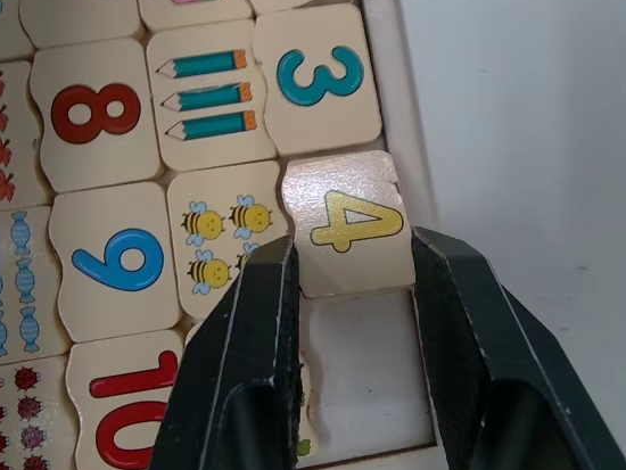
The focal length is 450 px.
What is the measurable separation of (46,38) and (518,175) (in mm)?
123

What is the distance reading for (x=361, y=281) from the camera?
9.5cm

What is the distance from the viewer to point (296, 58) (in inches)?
4.19

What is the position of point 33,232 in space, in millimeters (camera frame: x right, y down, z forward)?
(-67, -1, 105)

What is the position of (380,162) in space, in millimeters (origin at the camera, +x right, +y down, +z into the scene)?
(15, -17, 101)

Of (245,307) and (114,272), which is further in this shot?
(114,272)

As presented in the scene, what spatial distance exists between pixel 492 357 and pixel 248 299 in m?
0.038

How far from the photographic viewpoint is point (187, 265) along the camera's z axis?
10.5cm

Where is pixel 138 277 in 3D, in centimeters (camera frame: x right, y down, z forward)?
(-4.2, 1.0, 10.5)

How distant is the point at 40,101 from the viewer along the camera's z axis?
10.5 cm

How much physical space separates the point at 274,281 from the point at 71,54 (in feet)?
0.259

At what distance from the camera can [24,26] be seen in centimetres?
10.5

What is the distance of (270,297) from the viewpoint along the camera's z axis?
0.073 meters

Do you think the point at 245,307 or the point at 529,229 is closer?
the point at 245,307

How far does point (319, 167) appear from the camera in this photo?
10.2 cm

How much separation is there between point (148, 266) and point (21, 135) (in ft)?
0.147

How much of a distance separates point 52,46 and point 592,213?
5.59 inches

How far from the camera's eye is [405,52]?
0.111m

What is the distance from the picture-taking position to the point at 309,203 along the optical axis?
10.0 centimetres

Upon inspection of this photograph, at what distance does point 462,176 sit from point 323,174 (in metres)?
0.037
